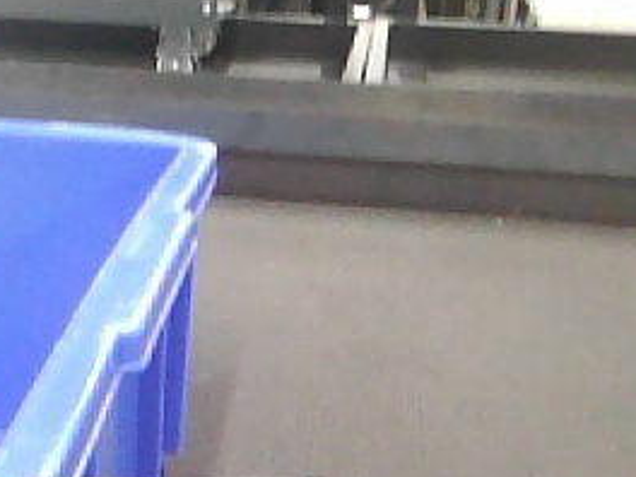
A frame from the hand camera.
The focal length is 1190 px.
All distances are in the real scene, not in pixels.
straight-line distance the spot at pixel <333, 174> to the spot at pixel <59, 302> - 18in
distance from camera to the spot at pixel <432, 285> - 34in
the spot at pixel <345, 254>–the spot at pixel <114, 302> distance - 21in
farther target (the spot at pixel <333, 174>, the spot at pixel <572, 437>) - the spot at pixel <333, 174>
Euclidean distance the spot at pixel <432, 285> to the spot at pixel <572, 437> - 9in
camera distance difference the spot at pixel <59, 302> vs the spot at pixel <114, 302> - 8in
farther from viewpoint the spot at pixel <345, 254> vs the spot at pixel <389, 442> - the spot at pixel <345, 254>
